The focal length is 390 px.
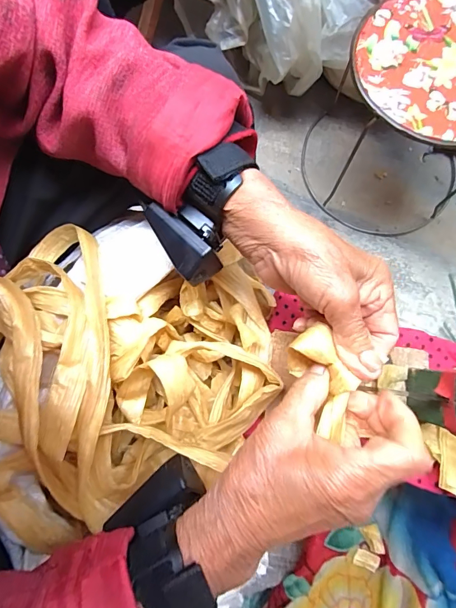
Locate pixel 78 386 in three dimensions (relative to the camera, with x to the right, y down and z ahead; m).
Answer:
(-0.110, 0.056, 0.295)

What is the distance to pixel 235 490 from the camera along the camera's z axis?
234mm

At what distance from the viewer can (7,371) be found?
0.315 meters

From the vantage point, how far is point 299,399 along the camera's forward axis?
0.249 m

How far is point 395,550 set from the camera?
50.1 cm

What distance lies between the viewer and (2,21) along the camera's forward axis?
0.209 metres

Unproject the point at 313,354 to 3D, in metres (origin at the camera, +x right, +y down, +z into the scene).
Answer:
(0.054, 0.029, 0.253)

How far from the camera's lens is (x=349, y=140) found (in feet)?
2.838

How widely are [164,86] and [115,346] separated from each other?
8.14 inches

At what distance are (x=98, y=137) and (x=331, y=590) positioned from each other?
57.5 cm

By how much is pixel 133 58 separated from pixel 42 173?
0.145m

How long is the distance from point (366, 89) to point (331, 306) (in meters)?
0.480

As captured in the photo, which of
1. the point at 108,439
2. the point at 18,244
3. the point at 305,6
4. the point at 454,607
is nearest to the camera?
the point at 108,439

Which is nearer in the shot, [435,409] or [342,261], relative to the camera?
[342,261]

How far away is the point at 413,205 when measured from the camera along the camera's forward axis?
832mm

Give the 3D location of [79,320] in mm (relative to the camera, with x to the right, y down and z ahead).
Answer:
(-114, 8, 303)

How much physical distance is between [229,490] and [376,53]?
0.631 meters

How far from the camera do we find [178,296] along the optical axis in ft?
1.245

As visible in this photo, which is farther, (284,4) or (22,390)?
(284,4)

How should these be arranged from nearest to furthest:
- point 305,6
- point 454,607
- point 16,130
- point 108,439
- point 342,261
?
point 342,261
point 16,130
point 108,439
point 454,607
point 305,6

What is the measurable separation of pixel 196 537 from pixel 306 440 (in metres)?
0.081

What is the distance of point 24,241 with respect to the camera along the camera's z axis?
0.357 meters
